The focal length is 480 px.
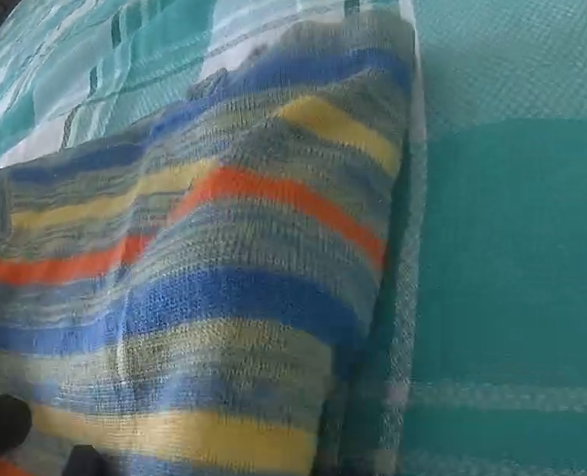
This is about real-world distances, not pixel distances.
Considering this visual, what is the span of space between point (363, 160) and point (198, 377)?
67 millimetres

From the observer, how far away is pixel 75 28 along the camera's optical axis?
14.90 inches

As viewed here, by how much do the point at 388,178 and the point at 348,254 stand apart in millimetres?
28

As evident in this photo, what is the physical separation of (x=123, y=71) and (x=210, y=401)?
190 millimetres

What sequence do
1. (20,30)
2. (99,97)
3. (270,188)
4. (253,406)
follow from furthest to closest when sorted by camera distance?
(20,30) → (99,97) → (270,188) → (253,406)

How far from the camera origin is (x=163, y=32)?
217 mm

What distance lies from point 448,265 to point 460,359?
0.066ft

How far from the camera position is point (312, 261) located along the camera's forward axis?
10.3cm

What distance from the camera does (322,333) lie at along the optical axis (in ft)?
0.33

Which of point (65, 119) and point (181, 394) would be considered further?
point (65, 119)

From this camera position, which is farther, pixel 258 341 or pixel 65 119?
pixel 65 119

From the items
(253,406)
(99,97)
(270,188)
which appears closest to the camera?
(253,406)

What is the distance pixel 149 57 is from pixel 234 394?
0.591 ft

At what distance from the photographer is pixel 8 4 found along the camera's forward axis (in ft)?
5.61

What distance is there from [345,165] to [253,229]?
30 millimetres

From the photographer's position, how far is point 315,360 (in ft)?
0.32

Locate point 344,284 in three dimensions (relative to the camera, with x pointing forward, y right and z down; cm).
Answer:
(10.5, 1.1, 1.0)

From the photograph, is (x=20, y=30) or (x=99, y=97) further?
(x=20, y=30)

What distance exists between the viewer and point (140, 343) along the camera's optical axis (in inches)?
4.30

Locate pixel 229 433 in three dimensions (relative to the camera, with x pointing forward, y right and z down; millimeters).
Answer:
(85, -11, 37)

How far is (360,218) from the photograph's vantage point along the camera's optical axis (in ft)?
0.38

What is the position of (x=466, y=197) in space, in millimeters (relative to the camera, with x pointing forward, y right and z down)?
(103, 39, -10)

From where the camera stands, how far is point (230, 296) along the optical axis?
98 millimetres
